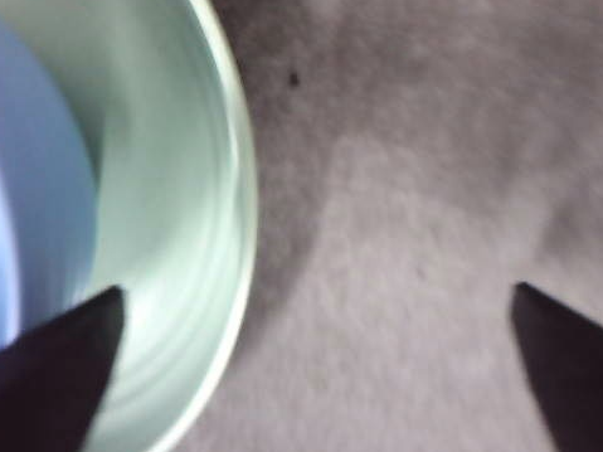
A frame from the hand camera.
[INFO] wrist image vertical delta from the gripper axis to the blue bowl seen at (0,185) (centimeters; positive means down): -3.3
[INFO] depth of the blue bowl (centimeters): 10.1
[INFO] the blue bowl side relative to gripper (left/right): left
